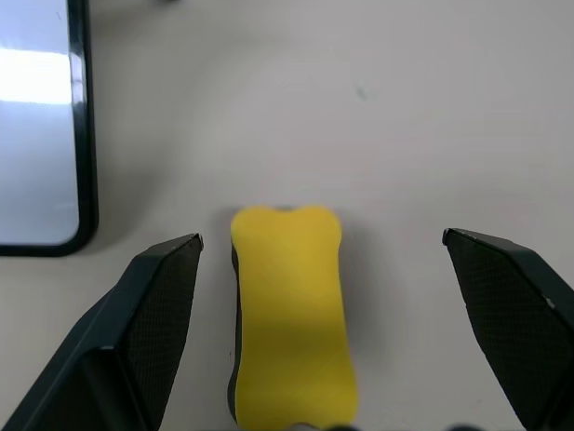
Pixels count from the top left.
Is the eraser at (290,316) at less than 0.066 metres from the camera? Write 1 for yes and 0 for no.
0

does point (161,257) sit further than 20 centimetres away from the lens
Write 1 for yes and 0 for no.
0

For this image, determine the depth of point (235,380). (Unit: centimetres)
~10.6 centimetres.

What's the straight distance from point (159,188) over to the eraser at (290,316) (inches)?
~2.5 inches.

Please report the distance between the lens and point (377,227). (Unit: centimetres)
~14.2 centimetres.

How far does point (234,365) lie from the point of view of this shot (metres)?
~0.113 metres.

